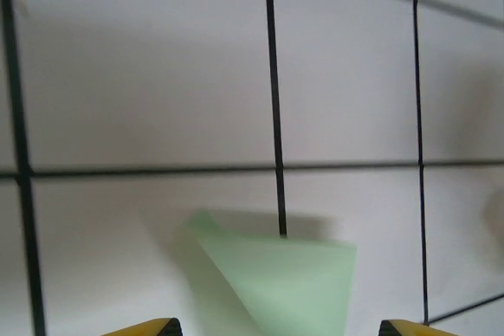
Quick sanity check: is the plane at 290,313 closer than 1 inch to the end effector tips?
no
